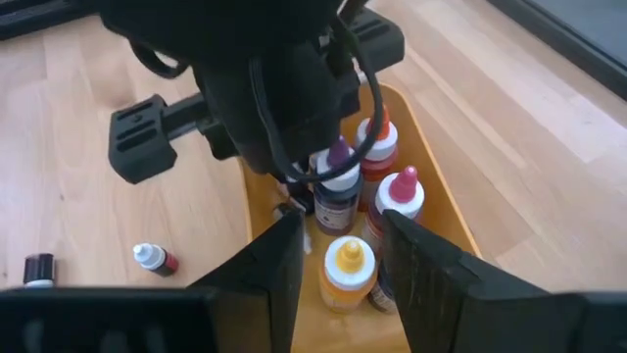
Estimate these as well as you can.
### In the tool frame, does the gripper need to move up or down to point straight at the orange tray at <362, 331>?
down

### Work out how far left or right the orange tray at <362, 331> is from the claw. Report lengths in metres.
right: 0.026 metres

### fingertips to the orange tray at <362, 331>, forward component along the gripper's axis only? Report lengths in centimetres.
8.7 centimetres

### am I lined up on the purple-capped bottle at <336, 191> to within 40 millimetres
yes

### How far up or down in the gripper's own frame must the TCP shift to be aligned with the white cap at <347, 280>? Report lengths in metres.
down: 0.054 metres

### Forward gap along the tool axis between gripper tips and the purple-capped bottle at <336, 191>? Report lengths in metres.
0.097 metres

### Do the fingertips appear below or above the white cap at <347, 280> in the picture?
above

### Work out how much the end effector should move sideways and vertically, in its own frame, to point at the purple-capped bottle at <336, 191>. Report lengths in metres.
right: 0.004 metres, down: 0.027 metres

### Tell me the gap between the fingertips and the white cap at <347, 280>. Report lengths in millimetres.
69 millimetres

